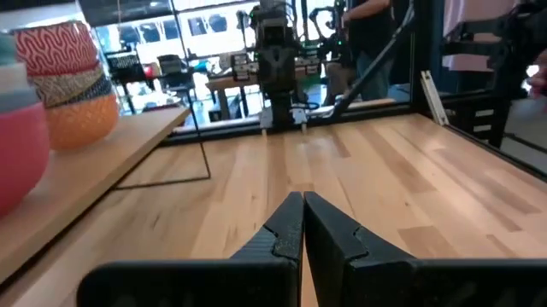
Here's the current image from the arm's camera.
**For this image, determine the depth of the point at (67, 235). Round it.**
~0.43 meters

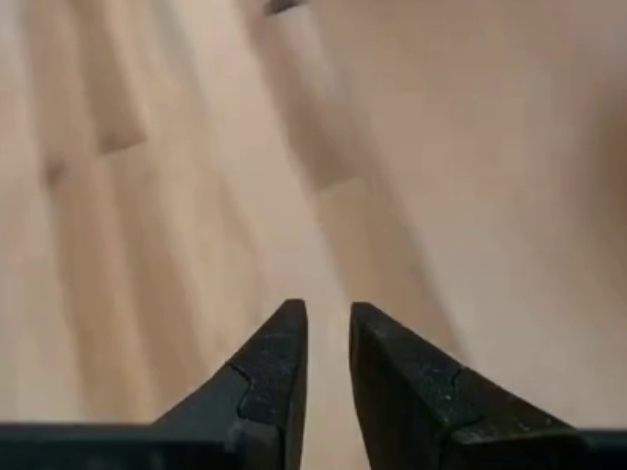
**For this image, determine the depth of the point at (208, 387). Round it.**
~0.07 meters

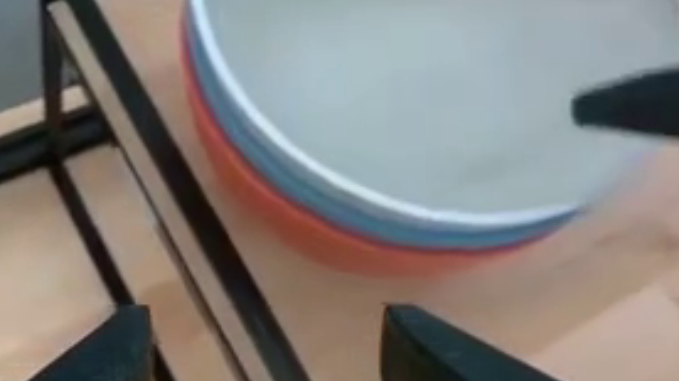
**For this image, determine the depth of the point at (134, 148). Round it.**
~0.29 meters

